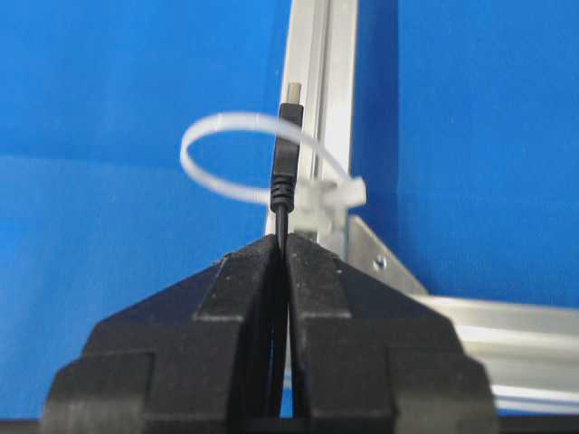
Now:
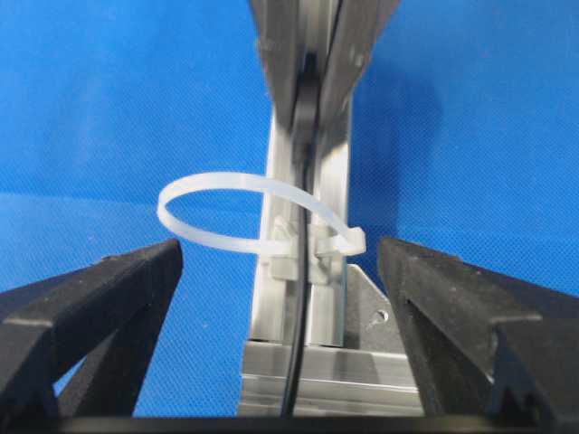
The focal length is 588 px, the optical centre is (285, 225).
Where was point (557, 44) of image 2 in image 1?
[549, 27]
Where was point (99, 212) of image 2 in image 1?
[122, 176]
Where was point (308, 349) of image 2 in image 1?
hidden
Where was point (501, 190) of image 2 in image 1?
[495, 157]
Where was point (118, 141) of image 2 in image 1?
[138, 113]
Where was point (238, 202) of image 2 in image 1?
[250, 167]
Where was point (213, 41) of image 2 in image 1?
[227, 24]
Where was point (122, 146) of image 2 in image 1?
[143, 117]
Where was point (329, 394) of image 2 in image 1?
hidden
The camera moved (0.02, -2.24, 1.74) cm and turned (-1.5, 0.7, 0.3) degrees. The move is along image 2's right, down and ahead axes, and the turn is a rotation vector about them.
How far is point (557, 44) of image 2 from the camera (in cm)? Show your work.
In image 1: (549, 27)
Lens distortion: small
Corrected for the turn = (549, 27) rotated by (1.5, -0.7, -0.3) degrees = (542, 9)
Shift in y = 9 - 44 = -35 px
Pixels from centre = 9 - 225 = -216 px
Depth = (focal length * move down - pixels from centre * move ahead) / shift = (588 * (-2.24) - (-216) * 1.74) / (-35) = (-1317.12 - (-375.84)) / (-35) = -941.28 / (-35) = 26.9 cm
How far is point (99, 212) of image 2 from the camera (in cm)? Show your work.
In image 1: (122, 176)
Lens distortion: small
Corrected for the turn = (122, 176) rotated by (1.5, -0.7, -0.3) degrees = (114, 161)
Shift in y = 161 - 212 = -51 px
Pixels from centre = 161 - 225 = -64 px
Depth = (focal length * move down - pixels from centre * move ahead) / shift = (588 * (-2.24) - (-64) * 1.74) / (-51) = (-1317.12 - (-111.36)) / (-51) = -1205.76 / (-51) = 23.6 cm
